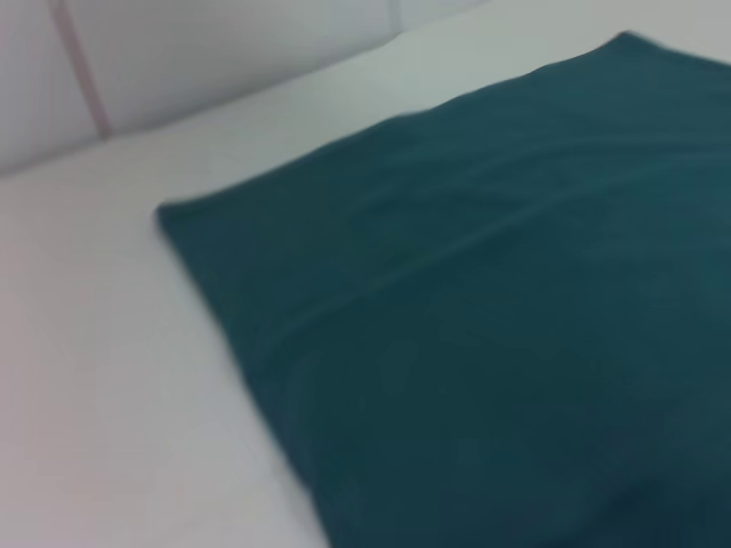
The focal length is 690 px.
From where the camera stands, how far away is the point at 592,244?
0.47 m

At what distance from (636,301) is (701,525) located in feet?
0.50

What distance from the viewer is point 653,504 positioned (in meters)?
0.30

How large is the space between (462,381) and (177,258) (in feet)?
0.91

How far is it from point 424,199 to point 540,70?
0.877 feet

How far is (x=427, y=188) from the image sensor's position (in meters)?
0.57

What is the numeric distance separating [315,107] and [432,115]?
148mm

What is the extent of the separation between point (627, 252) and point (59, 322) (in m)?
0.40

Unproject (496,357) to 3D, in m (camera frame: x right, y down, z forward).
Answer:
(0.079, 0.045, 0.395)

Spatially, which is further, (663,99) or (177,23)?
(177,23)

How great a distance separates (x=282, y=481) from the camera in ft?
1.17

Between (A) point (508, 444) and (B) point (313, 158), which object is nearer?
(A) point (508, 444)

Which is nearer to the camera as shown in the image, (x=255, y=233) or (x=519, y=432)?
(x=519, y=432)

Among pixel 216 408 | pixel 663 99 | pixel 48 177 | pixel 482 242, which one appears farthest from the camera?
pixel 48 177

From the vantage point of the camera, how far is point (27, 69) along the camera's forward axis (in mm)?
742

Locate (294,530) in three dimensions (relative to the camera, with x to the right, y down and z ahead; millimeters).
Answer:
(-30, 119, 331)

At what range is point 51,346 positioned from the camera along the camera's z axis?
495mm

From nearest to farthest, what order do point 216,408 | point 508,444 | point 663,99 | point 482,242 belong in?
point 508,444 → point 216,408 → point 482,242 → point 663,99

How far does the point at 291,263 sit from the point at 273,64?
42.3cm

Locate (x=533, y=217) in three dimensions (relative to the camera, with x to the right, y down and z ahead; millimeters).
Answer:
(128, -44, 506)

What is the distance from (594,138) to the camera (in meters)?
0.58

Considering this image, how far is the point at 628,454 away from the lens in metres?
0.33

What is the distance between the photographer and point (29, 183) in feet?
2.42
